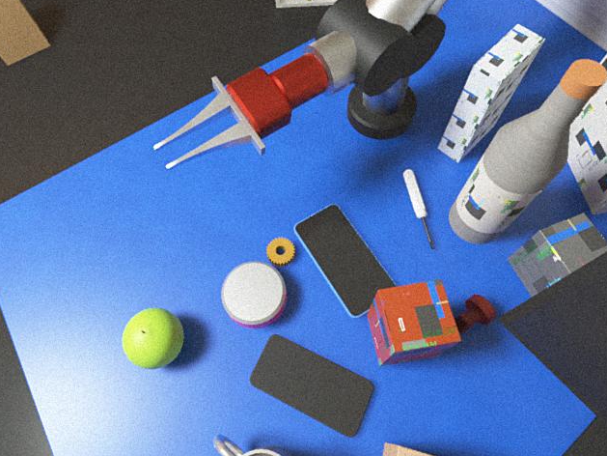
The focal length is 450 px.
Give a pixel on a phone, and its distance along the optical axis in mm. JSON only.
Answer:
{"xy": [313, 384], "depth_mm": 567}

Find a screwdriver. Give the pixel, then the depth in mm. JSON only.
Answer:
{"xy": [417, 200], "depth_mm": 657}

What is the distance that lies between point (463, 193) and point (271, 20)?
4.902ft

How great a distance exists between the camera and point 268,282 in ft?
1.945

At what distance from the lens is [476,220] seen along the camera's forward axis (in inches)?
23.29

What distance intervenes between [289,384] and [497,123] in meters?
0.515

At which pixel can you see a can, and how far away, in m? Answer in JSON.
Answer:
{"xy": [254, 295], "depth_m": 0.587}

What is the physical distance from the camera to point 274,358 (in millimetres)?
581

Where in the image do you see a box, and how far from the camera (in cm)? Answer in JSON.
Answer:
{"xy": [412, 323], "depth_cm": 48.5}

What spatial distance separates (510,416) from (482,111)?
0.378m

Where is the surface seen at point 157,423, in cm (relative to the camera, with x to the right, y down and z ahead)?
(-18.0, 24.1, 56.1)

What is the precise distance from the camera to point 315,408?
0.557 m

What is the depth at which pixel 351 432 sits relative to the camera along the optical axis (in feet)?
1.791

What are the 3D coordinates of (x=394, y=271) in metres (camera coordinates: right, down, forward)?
(0.126, 0.060, 0.632)

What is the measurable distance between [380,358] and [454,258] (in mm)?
181

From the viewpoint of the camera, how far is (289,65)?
493 mm

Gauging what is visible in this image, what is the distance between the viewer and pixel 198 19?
1.820 meters

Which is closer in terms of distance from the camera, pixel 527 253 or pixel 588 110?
pixel 527 253

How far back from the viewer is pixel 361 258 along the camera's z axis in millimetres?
632
